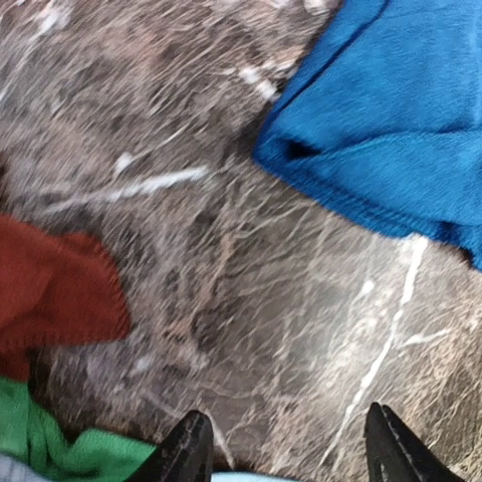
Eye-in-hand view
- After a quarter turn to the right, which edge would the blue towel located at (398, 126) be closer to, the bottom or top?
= bottom
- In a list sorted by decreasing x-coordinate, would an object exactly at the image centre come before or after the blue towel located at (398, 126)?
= after
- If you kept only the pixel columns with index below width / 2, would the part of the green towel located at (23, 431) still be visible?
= yes
